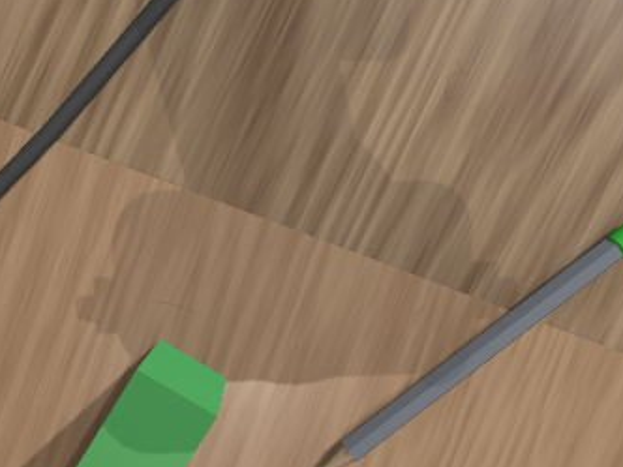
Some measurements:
> How much distance separates the camera from the block at (139,460) in meters? Just the number.
0.144
> Please report the distance between the lens and the pencil at (492,342). Report lengths in meters. Just the number.
0.174
> What's the distance from my viewpoint to the spot at pixel (372,109) in meters? Just the number.
0.176
> How far away from the viewer does the spot at pixel (164,338) sit in meters? Just the number.
0.174
> So how far away from us is the spot at pixel (419,443) in this picture in meters? Just the number.
0.182
> I want to know how far the spot at pixel (152,402) is from the camera. Report lengths in meters. Just the number.
0.143
> the camera and the spot at pixel (259,366) less than 0.25 m apart? True or false?
true
> How far back from the lens is the spot at pixel (49,124) in meters? Just the number.
0.162
